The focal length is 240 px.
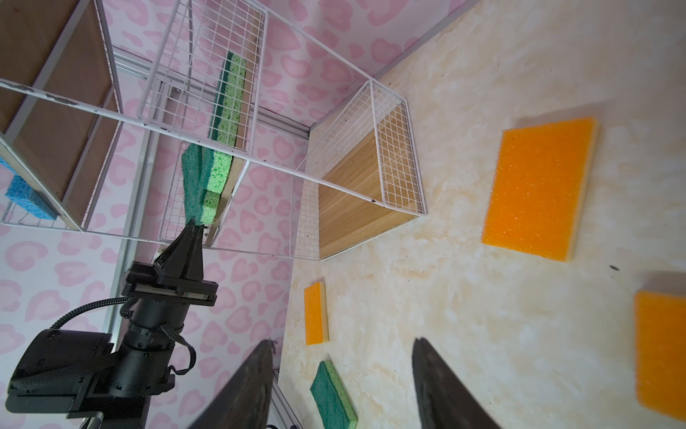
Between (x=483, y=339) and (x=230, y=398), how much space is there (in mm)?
275

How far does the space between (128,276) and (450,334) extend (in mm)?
389

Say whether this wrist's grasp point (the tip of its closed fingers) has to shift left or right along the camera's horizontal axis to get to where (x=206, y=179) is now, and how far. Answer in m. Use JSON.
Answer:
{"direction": "left", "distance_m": 0.133}

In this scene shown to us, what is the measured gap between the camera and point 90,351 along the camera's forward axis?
10.38 inches

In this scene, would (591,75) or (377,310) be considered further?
(377,310)

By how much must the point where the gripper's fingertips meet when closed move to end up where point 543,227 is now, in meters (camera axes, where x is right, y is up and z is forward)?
(0.180, 0.040, 0.117)

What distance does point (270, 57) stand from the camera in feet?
1.749

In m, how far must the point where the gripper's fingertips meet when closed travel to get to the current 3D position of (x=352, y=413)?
0.398

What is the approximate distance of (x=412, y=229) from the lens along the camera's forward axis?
1.179 ft

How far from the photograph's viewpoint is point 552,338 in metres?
0.210

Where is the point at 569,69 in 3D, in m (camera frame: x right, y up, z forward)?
(0.219, 0.131, 0.229)

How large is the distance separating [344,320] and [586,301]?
350 millimetres

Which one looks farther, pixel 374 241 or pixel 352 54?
pixel 352 54

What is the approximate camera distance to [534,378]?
8.51 inches

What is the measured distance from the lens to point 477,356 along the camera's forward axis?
10.17 inches

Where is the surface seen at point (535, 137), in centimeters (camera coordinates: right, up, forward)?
(18.4, 6.9, 22.6)

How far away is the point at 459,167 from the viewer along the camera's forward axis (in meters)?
0.309

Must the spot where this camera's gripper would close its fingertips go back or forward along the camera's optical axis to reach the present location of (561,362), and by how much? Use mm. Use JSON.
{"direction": "forward", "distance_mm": 109}

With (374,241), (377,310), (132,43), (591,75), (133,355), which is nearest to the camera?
(591,75)

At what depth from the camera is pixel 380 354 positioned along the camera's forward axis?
0.374m

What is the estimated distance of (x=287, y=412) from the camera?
1.961 feet

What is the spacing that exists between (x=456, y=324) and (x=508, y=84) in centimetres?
26.6

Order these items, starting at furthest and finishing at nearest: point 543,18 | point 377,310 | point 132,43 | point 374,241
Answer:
point 132,43 → point 374,241 → point 377,310 → point 543,18

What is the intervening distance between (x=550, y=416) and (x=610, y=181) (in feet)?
0.623

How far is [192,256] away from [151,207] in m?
0.416

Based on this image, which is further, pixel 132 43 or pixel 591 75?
pixel 132 43

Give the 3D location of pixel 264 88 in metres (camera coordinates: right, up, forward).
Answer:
(-0.204, 0.317, 0.642)
